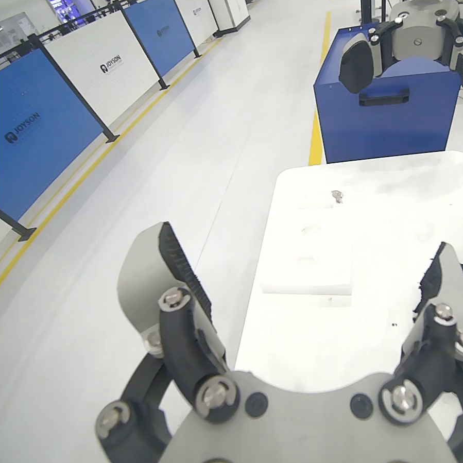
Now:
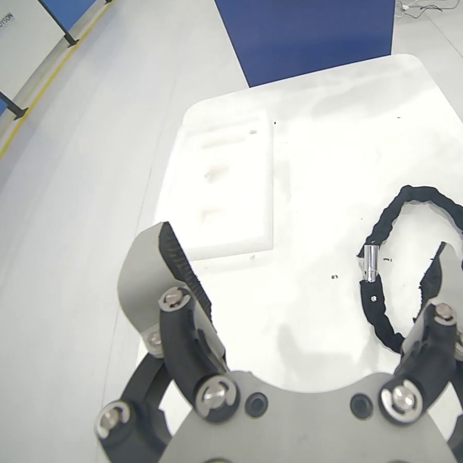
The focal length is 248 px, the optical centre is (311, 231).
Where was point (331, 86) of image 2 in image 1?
[396, 171]
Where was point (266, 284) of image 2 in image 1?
[341, 321]
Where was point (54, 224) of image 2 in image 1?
[130, 237]
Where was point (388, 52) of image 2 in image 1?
[443, 148]
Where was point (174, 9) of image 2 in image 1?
[253, 72]
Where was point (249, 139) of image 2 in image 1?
[335, 207]
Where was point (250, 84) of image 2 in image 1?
[329, 160]
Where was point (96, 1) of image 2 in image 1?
[188, 55]
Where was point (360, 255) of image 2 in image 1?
[416, 311]
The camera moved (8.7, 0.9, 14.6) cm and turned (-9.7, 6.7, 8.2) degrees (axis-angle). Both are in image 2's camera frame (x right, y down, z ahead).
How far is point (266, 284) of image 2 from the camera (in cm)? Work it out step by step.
Match in image 1: (341, 321)
Lens distortion: small
Without the rotation = (341, 321) rotated by (9.7, -6.7, -8.2) degrees = (320, 272)
Shift in x = 320 - 266 = 54 px
Pixels from centre = 320 - 311 = 9 px
Depth = (focal length × move right - pixels from centre × move ahead) / shift = (248 × 8.7 - 9 × 14.6) / 54 = (2157.6 - 131.4) / 54 = 2026.2 / 54 = 37.5 cm
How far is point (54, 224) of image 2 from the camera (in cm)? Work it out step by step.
Match in image 1: (130, 237)
Lens distortion: too large to triangulate
Depth by eye ≈ 141.2 cm
